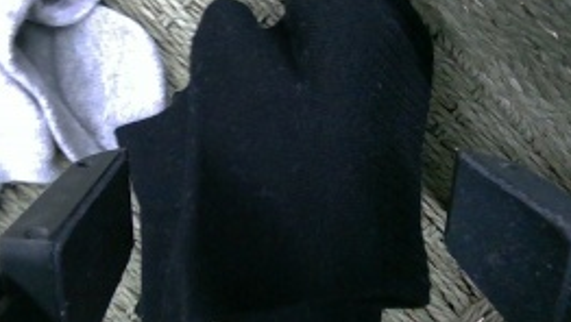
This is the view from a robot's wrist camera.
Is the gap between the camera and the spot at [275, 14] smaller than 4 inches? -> No.
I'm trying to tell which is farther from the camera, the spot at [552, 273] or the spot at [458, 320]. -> The spot at [458, 320].
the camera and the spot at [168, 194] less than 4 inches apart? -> No.
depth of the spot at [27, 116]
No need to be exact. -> 6 inches.
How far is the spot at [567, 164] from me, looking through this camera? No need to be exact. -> 7 inches.
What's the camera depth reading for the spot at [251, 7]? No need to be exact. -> 7 inches.
